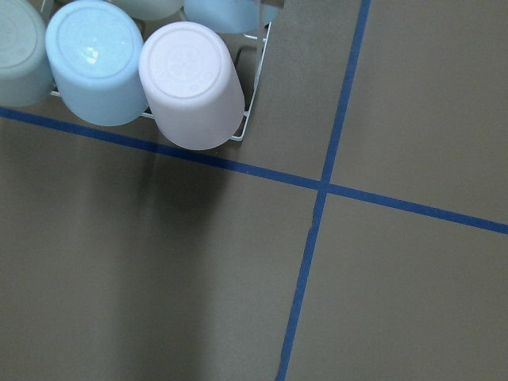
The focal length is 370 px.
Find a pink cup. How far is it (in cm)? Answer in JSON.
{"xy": [190, 84], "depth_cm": 22.5}
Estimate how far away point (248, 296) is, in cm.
37.9
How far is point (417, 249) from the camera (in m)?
0.387
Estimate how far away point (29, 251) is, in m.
0.373
